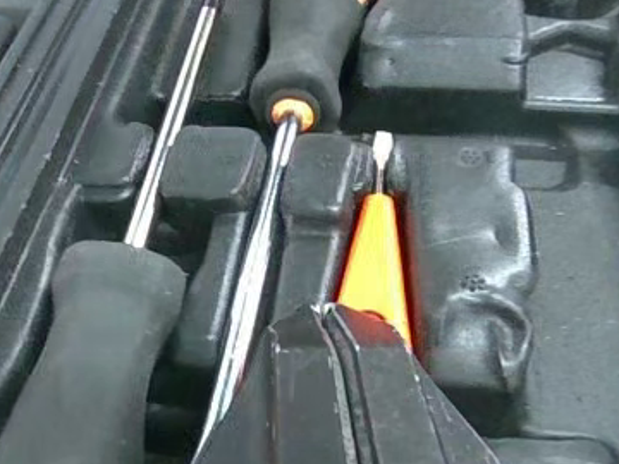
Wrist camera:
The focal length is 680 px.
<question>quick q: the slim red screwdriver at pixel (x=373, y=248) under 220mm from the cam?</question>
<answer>Yes.</answer>
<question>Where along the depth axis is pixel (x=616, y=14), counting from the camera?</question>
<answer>About 16.2cm.</answer>
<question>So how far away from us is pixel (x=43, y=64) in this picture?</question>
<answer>About 14.4cm.</answer>
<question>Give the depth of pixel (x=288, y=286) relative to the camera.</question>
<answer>About 11.2cm.</answer>
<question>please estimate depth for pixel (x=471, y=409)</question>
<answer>About 10.1cm.</answer>
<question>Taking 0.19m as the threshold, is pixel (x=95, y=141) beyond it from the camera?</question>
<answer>No.</answer>
